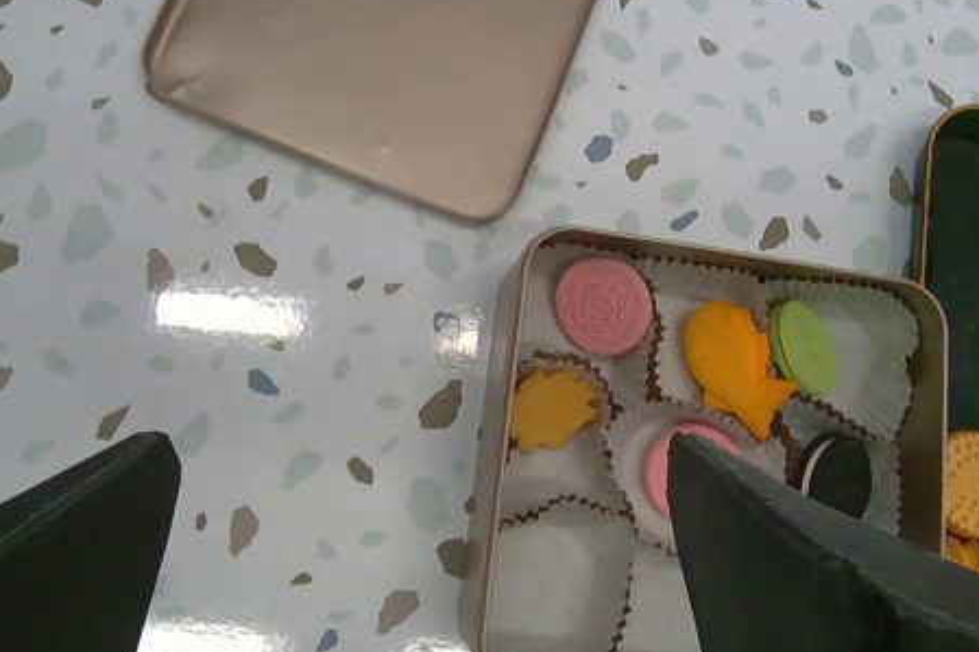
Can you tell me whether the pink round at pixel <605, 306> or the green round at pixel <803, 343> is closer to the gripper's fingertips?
pink round

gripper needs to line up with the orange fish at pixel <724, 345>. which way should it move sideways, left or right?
right

